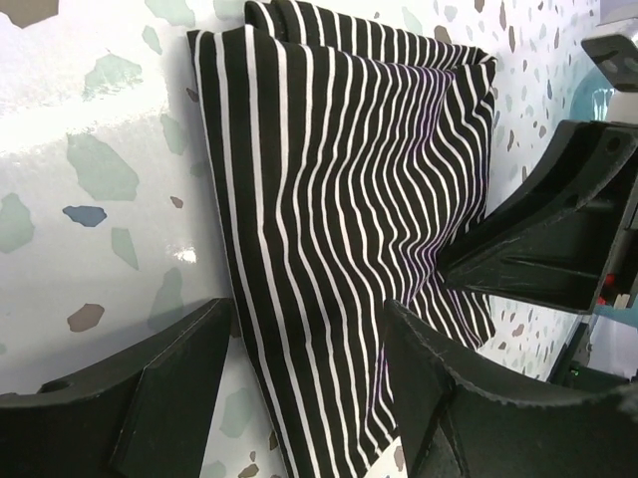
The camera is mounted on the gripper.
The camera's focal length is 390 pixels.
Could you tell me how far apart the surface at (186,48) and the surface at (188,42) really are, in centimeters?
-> 0.2 centimeters
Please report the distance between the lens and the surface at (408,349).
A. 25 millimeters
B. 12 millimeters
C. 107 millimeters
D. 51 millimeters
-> C. 107 millimeters
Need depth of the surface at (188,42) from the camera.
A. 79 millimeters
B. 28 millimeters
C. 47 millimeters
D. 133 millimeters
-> D. 133 millimeters
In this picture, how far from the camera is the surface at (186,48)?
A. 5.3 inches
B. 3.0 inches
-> A. 5.3 inches
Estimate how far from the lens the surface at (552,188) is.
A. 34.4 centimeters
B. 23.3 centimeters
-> B. 23.3 centimeters
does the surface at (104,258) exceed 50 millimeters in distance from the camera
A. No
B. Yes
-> B. Yes
